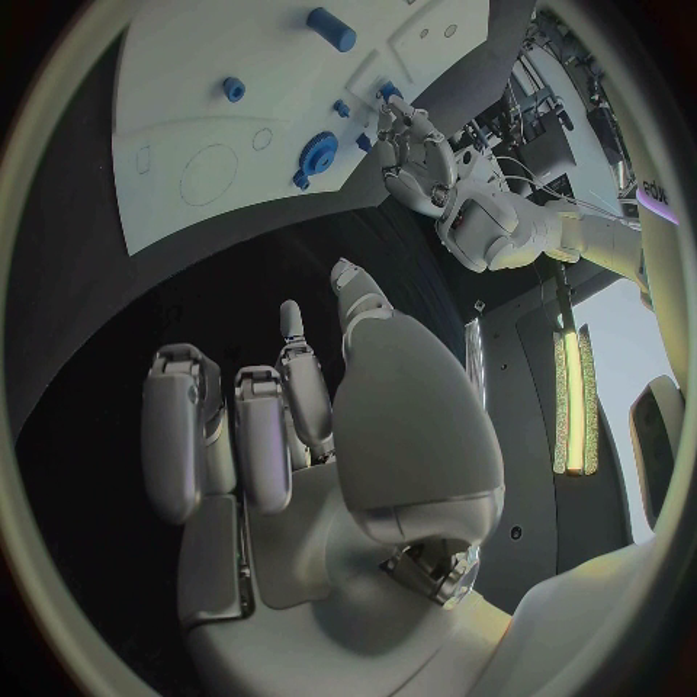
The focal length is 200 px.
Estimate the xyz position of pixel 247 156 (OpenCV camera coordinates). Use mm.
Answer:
(-99, -160, 151)

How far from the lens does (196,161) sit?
0.366 feet

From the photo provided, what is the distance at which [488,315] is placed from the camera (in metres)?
2.227

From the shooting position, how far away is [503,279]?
1989mm

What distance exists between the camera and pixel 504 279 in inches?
78.03

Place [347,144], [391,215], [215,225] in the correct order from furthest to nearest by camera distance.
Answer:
[391,215], [347,144], [215,225]

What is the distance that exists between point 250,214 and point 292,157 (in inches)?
3.66

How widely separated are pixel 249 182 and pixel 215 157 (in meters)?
0.065

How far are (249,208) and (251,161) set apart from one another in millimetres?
78

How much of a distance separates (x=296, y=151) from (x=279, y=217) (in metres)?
0.134

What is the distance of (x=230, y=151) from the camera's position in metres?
0.131

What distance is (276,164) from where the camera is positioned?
0.194m

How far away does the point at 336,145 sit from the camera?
0.720ft

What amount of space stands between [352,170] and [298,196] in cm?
12.7

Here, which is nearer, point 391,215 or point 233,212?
point 233,212

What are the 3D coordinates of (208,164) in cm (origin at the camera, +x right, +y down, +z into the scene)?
(-12.5, -13.5, 12.4)

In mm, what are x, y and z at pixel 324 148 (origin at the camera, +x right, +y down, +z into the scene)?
(-25, -213, 209)

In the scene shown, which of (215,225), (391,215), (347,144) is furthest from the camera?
(391,215)

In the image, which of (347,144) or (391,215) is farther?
(391,215)

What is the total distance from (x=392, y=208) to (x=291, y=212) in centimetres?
177.8

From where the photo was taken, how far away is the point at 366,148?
0.253 metres

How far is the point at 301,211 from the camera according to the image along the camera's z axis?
358 millimetres
